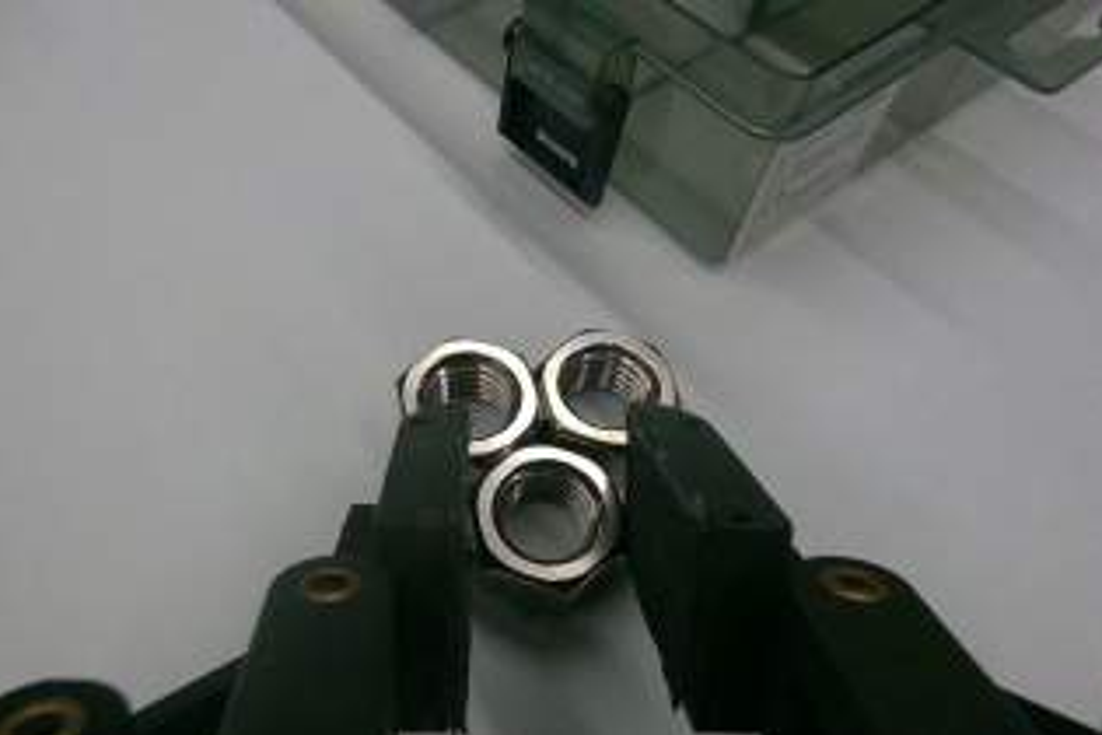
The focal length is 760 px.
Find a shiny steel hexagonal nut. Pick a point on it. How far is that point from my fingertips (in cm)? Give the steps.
Where the fingertips would meet: at (545, 463), depth: about 11.2 cm
Shiny steel hexagonal nut: at (467, 372), depth: about 10.5 cm
Ahead = object depth - fingertip depth = 10.5 - 11.2 = -0.7 cm
Right of the fingertips: about -1.1 cm
Down from the fingertips: about -1.3 cm
Straight-line distance = sqrt(ahead^2 + right^2 + down^2) = sqrt((-0.7)^2 + (-1.1)^2 + (-1.3)^2) = 1.8 cm
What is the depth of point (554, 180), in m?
0.154
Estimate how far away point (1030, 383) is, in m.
0.132
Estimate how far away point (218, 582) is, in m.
0.111
